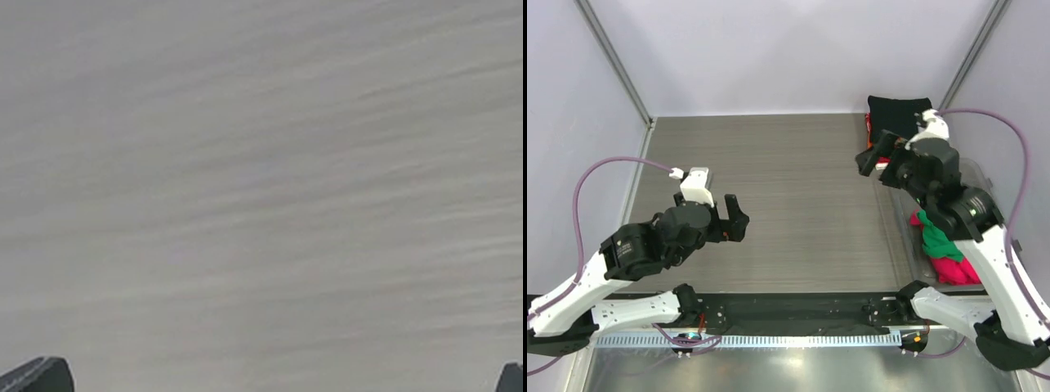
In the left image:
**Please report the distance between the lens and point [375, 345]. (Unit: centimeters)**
Close to 50.2 centimeters.

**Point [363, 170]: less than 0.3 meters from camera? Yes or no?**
No.

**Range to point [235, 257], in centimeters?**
Point [235, 257] sits about 58.1 centimeters away.

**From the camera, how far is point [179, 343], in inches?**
Maybe 22.7 inches.

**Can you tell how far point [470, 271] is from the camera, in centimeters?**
The camera is 49.0 centimeters from point [470, 271].

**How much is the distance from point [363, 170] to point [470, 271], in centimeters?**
My estimate is 11.3 centimeters.

